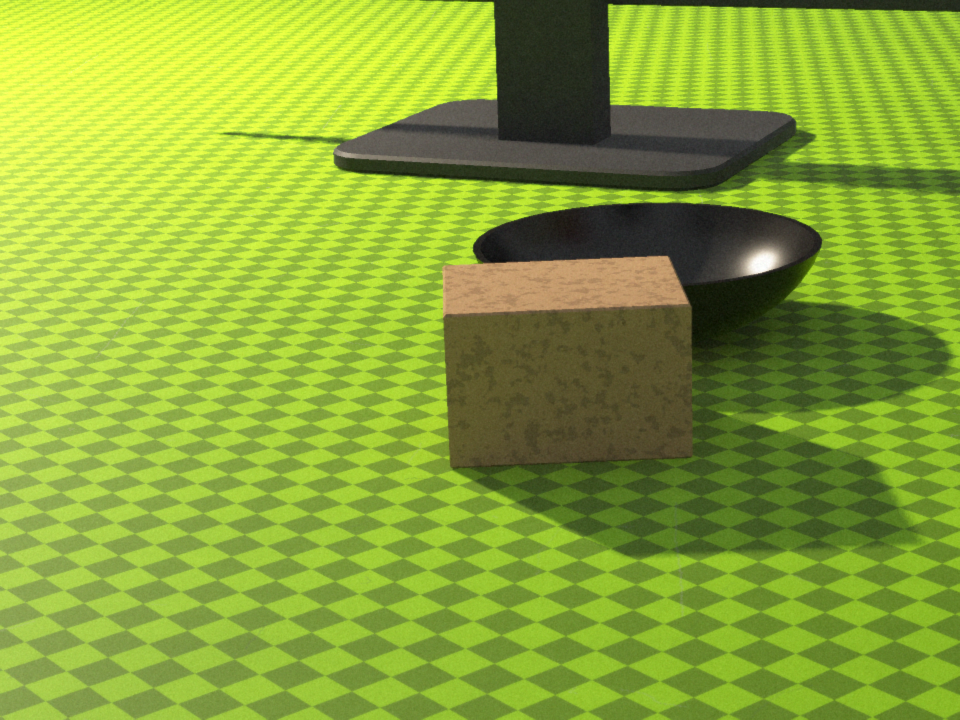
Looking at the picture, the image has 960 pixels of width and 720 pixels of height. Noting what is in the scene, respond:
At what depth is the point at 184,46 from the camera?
1545 mm

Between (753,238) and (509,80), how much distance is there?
30.4 cm

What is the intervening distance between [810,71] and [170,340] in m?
0.659

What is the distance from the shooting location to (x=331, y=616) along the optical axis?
536 millimetres

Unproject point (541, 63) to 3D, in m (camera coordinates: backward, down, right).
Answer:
(-1.072, -0.156, 0.032)

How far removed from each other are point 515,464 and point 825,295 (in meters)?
0.224

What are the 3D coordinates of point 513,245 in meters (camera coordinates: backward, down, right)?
(-0.807, -0.045, 0.013)

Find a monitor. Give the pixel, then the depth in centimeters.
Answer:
(573, 111), 107.2 centimeters

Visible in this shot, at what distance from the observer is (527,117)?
1.084 metres

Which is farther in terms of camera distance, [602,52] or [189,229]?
[602,52]

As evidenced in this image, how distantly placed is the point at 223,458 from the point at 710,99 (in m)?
0.655

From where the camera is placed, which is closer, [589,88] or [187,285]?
[187,285]

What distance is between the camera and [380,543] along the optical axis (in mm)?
583

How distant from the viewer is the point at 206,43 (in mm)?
1556

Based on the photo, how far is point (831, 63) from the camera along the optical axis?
1354 mm

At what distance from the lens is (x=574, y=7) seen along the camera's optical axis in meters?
1.055

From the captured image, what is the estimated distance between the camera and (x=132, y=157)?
3.740 ft
